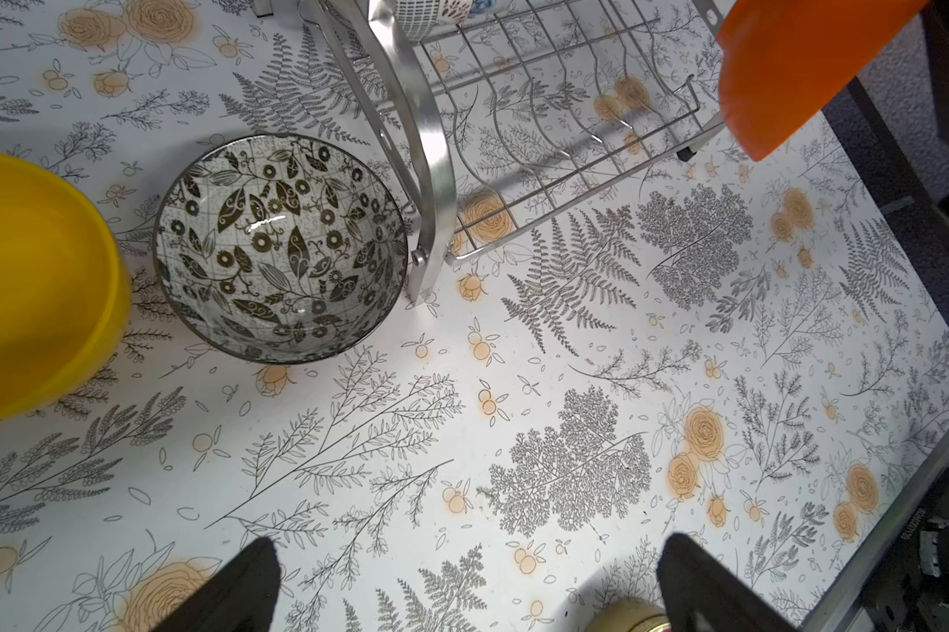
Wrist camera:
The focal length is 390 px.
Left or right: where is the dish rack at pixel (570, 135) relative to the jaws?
right

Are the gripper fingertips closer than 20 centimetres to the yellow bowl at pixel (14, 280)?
no

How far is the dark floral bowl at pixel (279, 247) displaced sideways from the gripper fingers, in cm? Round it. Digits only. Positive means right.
-12

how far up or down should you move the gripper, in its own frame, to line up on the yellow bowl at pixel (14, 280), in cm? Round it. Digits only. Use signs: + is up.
2

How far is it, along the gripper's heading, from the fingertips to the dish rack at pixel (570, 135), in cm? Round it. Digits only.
33

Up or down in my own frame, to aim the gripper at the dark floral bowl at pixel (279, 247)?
up

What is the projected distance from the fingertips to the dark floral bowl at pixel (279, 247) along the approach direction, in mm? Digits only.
176

